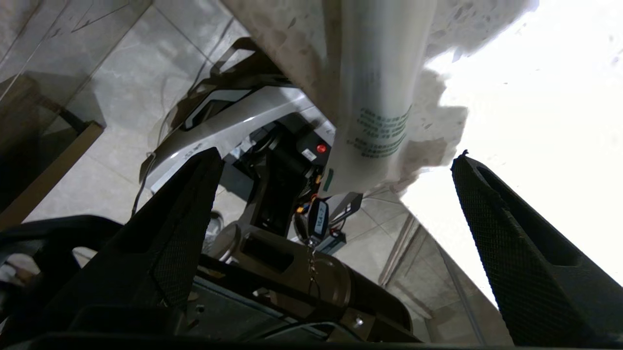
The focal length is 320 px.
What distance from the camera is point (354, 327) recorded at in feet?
1.076

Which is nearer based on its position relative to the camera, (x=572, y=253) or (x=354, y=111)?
(x=572, y=253)

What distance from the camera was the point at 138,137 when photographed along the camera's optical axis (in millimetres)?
1091

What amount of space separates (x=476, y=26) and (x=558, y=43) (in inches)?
1.21

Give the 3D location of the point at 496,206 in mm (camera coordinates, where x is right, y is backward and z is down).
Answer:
(56, -97, 8)

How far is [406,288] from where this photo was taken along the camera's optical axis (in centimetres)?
180.1

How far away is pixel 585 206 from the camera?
0.526 ft

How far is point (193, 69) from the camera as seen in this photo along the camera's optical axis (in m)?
0.960

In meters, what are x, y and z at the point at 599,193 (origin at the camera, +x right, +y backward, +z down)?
(0.141, -0.154, 0.006)

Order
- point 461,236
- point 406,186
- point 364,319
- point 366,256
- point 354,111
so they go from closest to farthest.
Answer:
point 354,111
point 406,186
point 461,236
point 364,319
point 366,256

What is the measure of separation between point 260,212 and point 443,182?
69.0 cm

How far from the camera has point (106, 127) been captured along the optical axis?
105.6cm

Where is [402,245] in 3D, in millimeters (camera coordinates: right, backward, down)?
(436, -1546, 317)

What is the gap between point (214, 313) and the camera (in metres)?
0.235

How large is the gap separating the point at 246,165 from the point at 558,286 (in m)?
0.935

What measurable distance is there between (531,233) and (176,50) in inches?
40.66

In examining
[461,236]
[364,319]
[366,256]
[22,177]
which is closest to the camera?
[461,236]

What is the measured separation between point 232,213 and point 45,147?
26.09 inches

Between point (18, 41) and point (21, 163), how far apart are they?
93.1 centimetres

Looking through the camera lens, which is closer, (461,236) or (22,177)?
(461,236)

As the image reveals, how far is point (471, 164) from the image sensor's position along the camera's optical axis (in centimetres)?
11.5

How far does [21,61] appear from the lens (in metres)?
0.386

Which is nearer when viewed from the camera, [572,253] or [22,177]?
[572,253]
